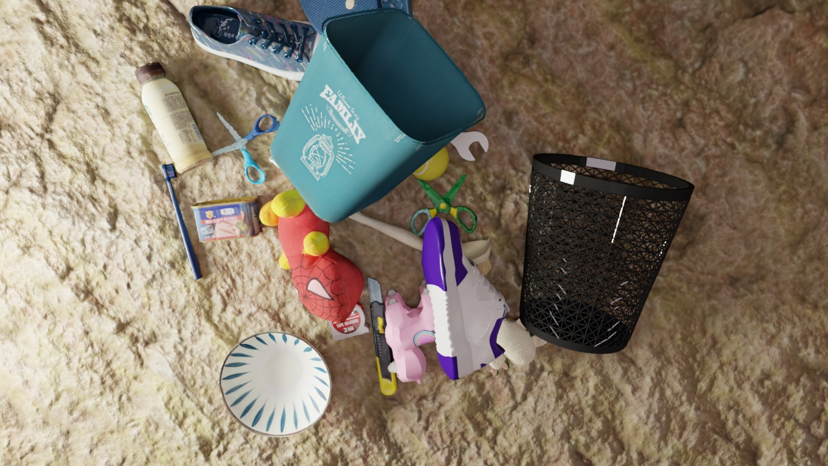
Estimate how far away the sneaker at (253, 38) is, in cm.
86.1
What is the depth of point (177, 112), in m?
0.87
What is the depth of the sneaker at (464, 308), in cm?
87.3
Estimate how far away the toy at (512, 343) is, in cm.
96.0
